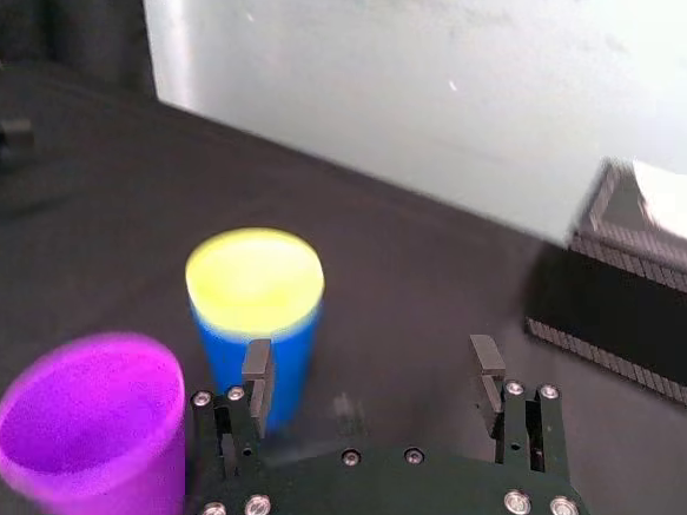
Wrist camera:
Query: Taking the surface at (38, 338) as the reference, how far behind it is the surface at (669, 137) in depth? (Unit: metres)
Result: approximately 0.271 m
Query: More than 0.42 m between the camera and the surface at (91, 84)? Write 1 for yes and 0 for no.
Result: 1
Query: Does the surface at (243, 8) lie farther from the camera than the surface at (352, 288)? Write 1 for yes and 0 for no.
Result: 1
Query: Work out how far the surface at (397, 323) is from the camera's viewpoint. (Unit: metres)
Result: approximately 0.335 m
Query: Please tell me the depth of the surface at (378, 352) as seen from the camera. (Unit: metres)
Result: approximately 0.311 m
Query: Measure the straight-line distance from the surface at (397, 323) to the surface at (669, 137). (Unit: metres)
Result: approximately 0.471 m
